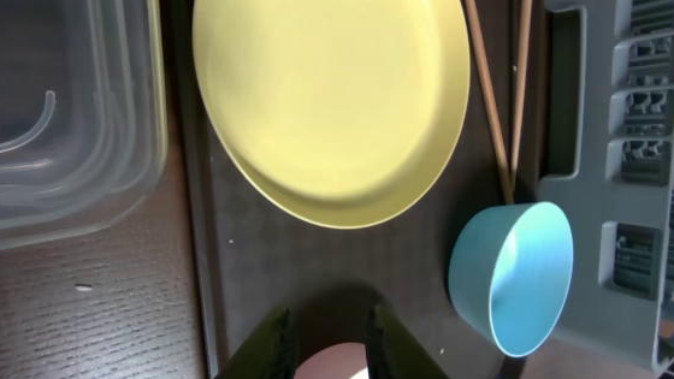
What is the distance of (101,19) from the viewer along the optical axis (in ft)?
0.51

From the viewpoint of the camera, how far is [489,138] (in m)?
0.33

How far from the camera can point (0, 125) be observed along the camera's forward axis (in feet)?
0.46

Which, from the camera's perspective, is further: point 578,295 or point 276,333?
point 578,295

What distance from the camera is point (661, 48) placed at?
300 millimetres

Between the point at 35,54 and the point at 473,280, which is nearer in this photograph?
the point at 35,54

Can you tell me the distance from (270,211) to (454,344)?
0.21 metres

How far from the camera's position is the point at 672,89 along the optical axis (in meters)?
0.30

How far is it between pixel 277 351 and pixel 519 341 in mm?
297

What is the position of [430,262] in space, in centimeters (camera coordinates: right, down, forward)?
(7.0, 5.5, 29.8)

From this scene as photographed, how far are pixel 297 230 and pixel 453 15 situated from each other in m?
0.17

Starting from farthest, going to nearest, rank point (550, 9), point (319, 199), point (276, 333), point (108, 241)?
1. point (550, 9)
2. point (319, 199)
3. point (108, 241)
4. point (276, 333)

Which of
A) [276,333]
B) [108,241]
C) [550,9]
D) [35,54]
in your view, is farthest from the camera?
[550,9]

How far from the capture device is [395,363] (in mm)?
65

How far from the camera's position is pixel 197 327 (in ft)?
0.65

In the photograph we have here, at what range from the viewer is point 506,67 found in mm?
327

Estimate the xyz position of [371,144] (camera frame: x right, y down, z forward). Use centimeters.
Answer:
(2.2, -2.8, 24.9)

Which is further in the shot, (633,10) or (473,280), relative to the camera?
(633,10)

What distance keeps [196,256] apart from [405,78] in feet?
0.56

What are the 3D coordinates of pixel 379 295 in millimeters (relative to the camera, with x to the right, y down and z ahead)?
(29, 73, 271)

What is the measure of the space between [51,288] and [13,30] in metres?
0.10

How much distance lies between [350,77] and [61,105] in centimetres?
14.8

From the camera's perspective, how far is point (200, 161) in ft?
0.62
